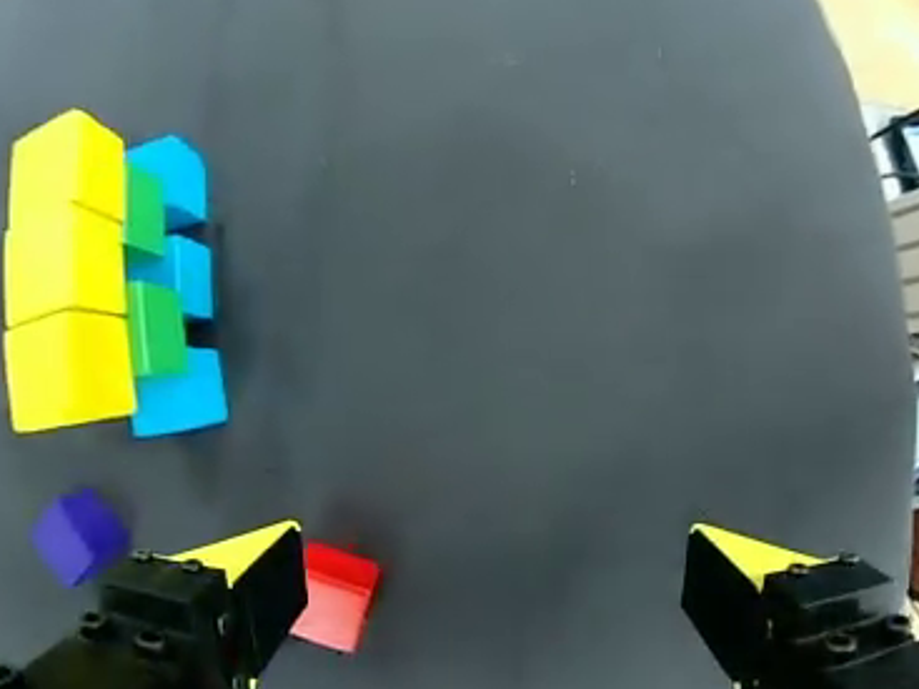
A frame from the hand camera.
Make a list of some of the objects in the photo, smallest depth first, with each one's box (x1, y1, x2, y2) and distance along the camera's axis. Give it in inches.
1. yellow block: [170, 521, 300, 586], 3.2 in
2. yellow block: [691, 524, 826, 589], 3.2 in
3. yellow block: [3, 311, 135, 433], 4.2 in
4. yellow block: [3, 203, 125, 328], 4.3 in
5. green block: [128, 283, 188, 378], 5.7 in
6. green block: [123, 165, 165, 258], 5.9 in
7. purple block: [33, 489, 130, 586], 6.3 in
8. red block: [293, 541, 381, 654], 6.7 in
9. blue block: [130, 348, 228, 438], 6.7 in
10. blue block: [125, 236, 215, 318], 6.8 in
11. blue block: [125, 135, 208, 231], 6.8 in

